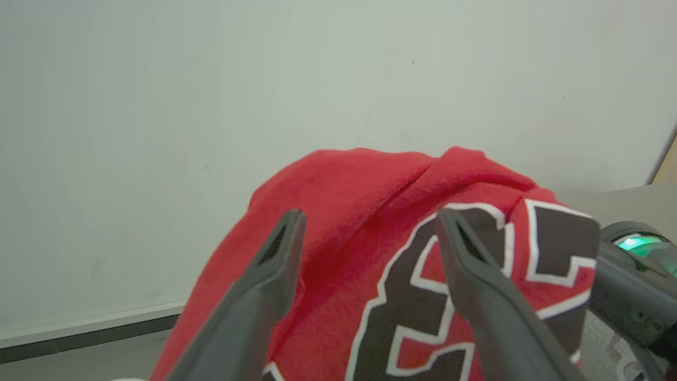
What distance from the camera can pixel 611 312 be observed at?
0.12m

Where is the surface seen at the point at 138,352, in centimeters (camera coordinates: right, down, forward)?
(-40.8, 33.3, 68.9)

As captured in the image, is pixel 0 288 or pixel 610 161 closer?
pixel 0 288

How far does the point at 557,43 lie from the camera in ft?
2.71

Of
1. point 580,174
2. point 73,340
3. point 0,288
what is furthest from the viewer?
point 580,174

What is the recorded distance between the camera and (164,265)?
66.7 centimetres

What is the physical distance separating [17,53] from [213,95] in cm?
25.5

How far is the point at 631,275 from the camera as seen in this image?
0.12 m

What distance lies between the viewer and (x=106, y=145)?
0.54 m

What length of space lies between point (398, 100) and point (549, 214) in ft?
2.12

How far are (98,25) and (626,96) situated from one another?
1.46 metres

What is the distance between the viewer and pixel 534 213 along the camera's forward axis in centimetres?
10.8

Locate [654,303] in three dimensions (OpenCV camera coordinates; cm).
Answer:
(12.0, 4.3, 11.2)

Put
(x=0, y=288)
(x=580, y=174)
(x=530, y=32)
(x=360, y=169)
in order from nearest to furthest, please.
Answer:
(x=360, y=169), (x=0, y=288), (x=530, y=32), (x=580, y=174)

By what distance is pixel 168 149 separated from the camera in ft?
1.91

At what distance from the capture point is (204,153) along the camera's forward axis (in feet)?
2.00

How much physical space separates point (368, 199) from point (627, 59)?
1312mm

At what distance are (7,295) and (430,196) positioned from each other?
0.77 meters

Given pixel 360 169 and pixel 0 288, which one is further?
pixel 0 288

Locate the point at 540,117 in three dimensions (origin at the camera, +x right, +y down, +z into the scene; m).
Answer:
(0.592, -0.215, 0.919)

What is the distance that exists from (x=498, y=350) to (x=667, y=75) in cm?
145.6

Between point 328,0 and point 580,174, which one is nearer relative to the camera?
point 328,0

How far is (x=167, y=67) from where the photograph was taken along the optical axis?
20.89 inches
